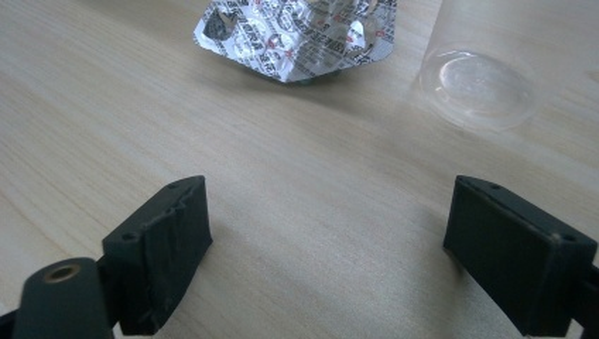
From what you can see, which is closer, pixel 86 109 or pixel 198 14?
pixel 86 109

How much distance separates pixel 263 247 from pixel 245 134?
0.047 m

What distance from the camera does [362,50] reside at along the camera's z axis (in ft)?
0.398

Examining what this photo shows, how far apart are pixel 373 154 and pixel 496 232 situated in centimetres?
5.5

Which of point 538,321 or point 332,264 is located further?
point 332,264

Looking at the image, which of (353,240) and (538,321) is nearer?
(538,321)

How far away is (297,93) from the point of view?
13.4 cm

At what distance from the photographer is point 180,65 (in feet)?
0.467

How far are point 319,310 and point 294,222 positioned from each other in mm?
29

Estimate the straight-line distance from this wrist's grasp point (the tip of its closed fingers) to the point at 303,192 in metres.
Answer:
0.008

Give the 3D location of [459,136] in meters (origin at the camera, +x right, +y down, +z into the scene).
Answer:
(0.065, -0.013, 0.123)

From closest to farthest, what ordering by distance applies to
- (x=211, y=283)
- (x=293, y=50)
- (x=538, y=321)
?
1. (x=538, y=321)
2. (x=211, y=283)
3. (x=293, y=50)

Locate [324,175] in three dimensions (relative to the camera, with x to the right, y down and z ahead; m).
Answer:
(0.009, 0.002, 0.115)

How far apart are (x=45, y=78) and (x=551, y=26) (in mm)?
246

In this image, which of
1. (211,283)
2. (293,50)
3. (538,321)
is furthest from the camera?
(293,50)

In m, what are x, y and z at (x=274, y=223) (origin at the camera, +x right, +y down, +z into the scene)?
(-0.008, 0.019, 0.107)

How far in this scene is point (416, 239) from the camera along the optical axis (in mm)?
104

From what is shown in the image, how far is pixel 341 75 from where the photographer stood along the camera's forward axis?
0.457 feet

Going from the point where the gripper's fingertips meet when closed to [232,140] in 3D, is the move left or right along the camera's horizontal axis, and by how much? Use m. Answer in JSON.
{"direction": "left", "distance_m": 0.035}

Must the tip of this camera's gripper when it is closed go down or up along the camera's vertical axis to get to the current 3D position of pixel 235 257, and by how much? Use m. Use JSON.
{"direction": "down", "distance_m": 0.023}

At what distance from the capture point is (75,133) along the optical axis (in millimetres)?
125

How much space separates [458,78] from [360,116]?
2.01 inches

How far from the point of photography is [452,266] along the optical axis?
10.0 centimetres

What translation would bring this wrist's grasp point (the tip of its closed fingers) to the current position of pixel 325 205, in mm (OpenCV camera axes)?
(1, 6, -2)

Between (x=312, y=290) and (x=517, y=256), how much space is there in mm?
56

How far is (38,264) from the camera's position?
10.1 cm

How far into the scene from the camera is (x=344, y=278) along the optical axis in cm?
9.8
